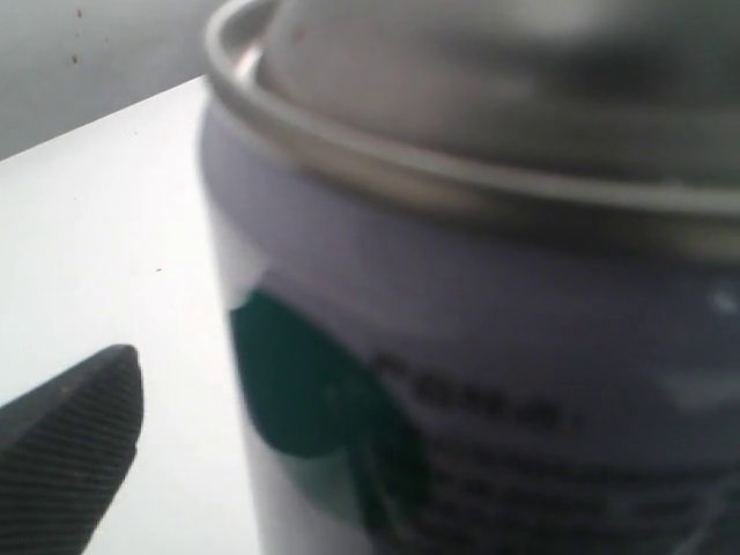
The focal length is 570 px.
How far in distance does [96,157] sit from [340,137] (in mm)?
133

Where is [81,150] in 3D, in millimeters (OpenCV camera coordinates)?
(-158, -56, 317)

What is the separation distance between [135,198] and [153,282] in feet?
0.228

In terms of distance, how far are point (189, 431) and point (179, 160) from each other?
181 mm

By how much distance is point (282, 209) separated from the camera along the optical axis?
0.900 ft

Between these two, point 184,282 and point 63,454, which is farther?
point 184,282

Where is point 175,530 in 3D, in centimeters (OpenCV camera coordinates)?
(-5.0, 7.2, 14.9)

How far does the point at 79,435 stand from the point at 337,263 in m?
0.164

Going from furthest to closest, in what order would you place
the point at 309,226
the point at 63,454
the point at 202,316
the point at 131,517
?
the point at 309,226 > the point at 202,316 > the point at 131,517 > the point at 63,454

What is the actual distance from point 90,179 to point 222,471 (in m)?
0.190

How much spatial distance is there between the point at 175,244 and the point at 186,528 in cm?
13.1

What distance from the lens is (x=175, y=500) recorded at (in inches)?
6.11

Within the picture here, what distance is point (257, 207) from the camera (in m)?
0.275

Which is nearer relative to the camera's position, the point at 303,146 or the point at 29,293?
the point at 29,293

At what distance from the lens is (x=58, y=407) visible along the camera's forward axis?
0.078 metres

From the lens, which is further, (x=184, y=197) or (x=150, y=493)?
(x=184, y=197)

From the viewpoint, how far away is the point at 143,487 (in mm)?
158

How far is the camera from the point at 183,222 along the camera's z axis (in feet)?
0.866

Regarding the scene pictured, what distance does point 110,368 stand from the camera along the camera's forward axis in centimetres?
8.9

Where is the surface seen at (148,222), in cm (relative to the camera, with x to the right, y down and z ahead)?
(-10.1, -1.4, 26.3)

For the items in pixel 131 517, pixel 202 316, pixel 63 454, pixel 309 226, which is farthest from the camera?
pixel 309 226

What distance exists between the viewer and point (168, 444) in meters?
0.169

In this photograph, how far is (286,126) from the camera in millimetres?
321
